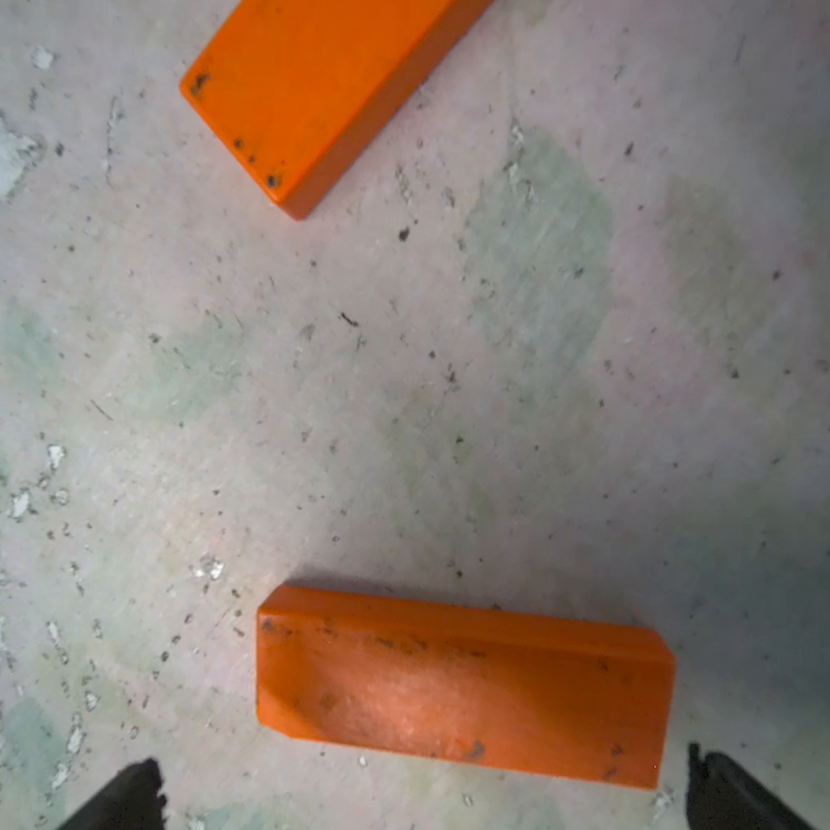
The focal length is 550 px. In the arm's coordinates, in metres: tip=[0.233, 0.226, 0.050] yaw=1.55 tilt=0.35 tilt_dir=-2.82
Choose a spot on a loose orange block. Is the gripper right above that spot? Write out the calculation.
Loose orange block: at (468, 690)
Spot straight below the gripper: (427, 709)
Gap right in the picture ~ 0.009 m
Gap up in the picture ~ 0.004 m
Picture right, in the arm's axes = (cos(yaw), sin(yaw)) = (cos(1.55), sin(1.55)) = (0.021, 1.000)
Picture up, in the arm's axes = (-sin(yaw), cos(yaw)) = (-1.000, 0.021)
Move = gap right * picture right + gap up * picture up = 0.009 * (0.021, 1.000) + 0.004 * (-1.000, 0.021) = (-0.004, 0.009) m
Goal = tip + move = (0.233, 0.226) + (-0.004, 0.009) = (0.229, 0.235) m
Distance to move = sqrt((-0.004)**2 + 0.009**2) = 0.010 m
Lined up (within 0.02 m)? 0.010 < 0.02, so yes
